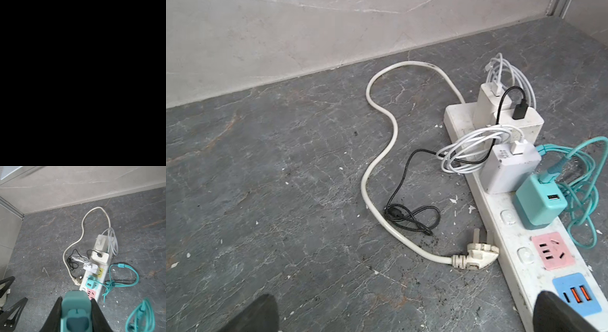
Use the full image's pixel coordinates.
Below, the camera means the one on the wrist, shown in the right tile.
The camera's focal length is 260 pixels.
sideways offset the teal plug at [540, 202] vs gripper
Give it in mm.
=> 136 to the right
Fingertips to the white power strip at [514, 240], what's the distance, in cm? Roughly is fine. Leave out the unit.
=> 22
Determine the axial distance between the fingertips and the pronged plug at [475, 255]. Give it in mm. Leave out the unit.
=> 147
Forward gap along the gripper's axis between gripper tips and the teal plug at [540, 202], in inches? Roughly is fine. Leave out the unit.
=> 6
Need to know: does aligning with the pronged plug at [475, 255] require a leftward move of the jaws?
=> No
